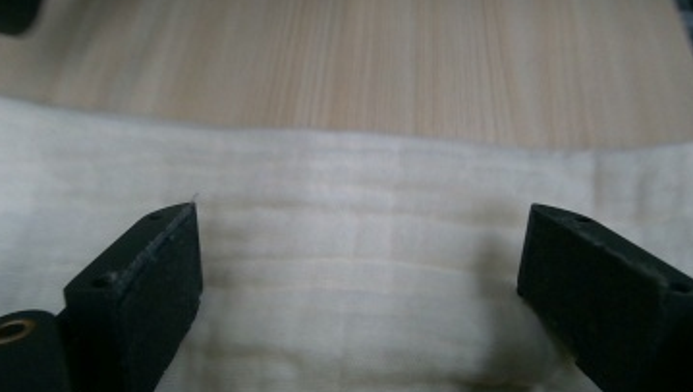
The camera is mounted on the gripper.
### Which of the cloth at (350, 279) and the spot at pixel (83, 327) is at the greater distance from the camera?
The cloth at (350, 279).

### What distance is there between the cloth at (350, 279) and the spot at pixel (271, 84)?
70 millimeters.

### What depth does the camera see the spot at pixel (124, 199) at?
116 millimeters.

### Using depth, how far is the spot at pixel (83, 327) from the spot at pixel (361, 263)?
69 millimeters.

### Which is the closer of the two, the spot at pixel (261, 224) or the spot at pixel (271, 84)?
The spot at pixel (261, 224).

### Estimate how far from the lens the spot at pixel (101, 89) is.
132 millimeters.

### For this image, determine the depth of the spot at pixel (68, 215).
112 millimeters.

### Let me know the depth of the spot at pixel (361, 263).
113 millimeters.

